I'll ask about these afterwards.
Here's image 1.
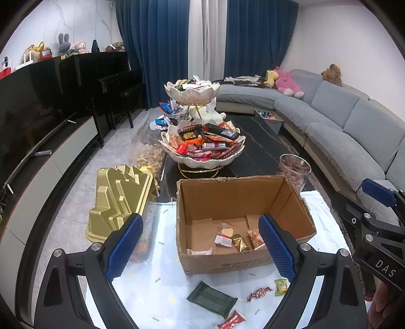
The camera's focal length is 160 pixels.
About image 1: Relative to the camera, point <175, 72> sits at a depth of two thousand forty-two millimetres.
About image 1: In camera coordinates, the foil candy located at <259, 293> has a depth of two hundred thirty-three millimetres.
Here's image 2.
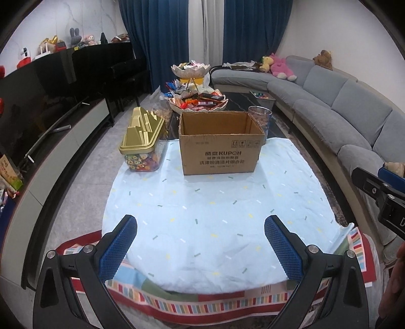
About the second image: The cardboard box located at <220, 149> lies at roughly four hundred twenty-four millimetres from the camera.
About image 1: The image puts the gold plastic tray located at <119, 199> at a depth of two hundred sixty-five millimetres.
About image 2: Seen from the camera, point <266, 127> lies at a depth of five hundred fifty-three millimetres.
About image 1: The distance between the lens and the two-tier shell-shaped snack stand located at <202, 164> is four hundred thirty-four millimetres.
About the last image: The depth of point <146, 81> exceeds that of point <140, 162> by one thousand seven hundred twenty-seven millimetres.
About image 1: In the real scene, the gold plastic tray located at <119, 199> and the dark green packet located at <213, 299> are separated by two hundred seventy-four millimetres, point to point.
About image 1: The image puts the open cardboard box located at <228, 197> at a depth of three hundred thirty-one millimetres.
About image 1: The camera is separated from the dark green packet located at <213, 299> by two hundred thirty-five millimetres.
